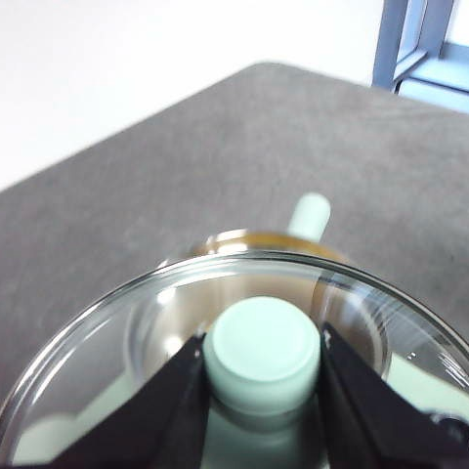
Width-wise, the mint-green knob at <261, 346> comes in at 1.0 inches.
Taking depth into account, the lid at <109, 351> and the mint-green knob at <261, 346> are 3.1 inches apart.
Between the lid at <109, 351> and the mint-green knob at <261, 346>, the lens is nearest to the mint-green knob.
